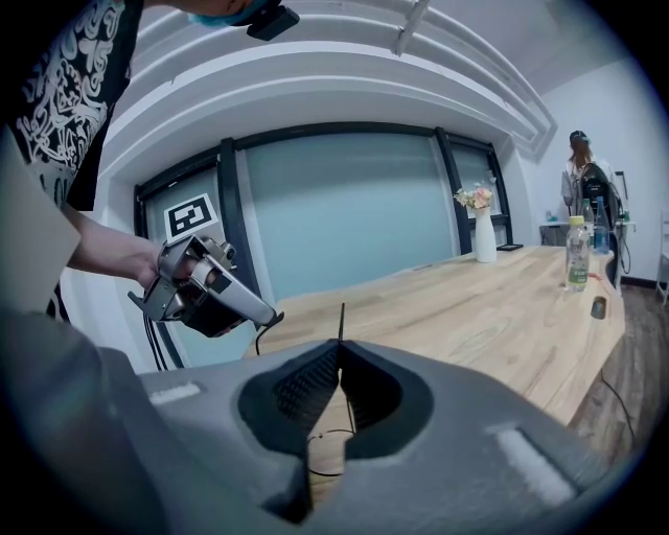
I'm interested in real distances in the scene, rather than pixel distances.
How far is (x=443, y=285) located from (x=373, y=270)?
667 mm

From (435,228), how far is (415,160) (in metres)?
0.59

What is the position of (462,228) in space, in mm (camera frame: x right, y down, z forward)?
(1073, -307, 1127)

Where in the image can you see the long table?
(502, 303)

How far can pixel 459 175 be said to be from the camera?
117.0 cm

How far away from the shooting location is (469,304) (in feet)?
0.99

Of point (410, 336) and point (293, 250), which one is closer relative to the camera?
point (410, 336)

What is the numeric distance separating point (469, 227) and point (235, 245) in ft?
5.87

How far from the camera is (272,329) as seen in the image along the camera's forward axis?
40.5 centimetres

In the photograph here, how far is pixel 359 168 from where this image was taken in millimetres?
1027

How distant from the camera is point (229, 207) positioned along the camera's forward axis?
839mm

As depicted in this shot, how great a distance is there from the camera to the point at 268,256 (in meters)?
1.00

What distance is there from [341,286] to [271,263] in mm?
502

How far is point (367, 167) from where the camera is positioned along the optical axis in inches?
40.74

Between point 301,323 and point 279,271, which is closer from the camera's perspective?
point 301,323

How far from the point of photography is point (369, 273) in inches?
43.63

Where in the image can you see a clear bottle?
(574, 251)

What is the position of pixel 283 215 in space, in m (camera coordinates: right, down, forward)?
(-0.350, -0.320, 0.989)

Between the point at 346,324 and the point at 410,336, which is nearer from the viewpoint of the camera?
the point at 410,336

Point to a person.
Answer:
[578, 172]
